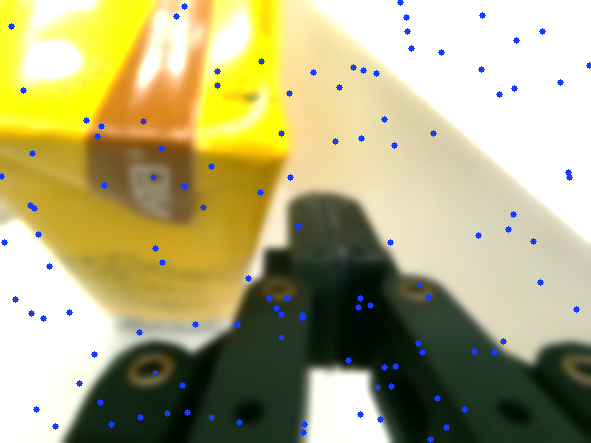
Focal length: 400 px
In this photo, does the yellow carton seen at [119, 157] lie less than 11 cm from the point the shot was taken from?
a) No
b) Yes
b)
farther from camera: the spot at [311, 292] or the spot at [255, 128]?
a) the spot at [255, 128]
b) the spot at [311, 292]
b)
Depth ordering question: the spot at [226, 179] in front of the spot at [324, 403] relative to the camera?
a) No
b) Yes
b)
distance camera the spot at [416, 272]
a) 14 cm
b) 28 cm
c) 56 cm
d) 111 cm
a)
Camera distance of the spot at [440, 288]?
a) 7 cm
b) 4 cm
a)
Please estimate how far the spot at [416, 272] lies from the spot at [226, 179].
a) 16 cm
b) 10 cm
b)
